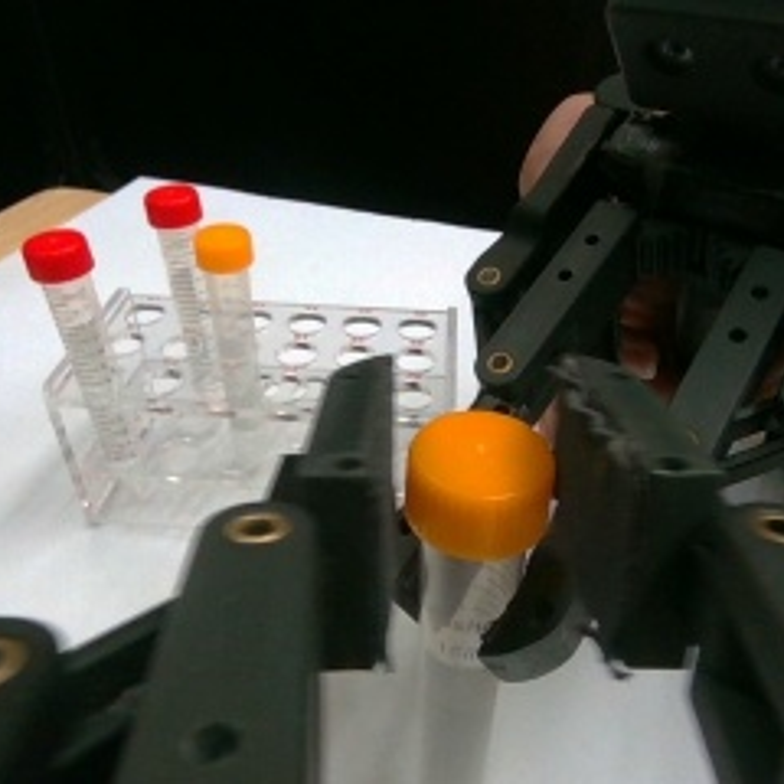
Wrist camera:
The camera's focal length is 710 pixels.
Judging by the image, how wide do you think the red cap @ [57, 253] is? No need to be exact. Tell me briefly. The physical width of the red cap @ [57, 253] comes out to 20 millimetres.
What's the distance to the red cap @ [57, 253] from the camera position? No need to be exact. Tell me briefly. From where the picture was taken, the red cap @ [57, 253] is about 234 millimetres away.
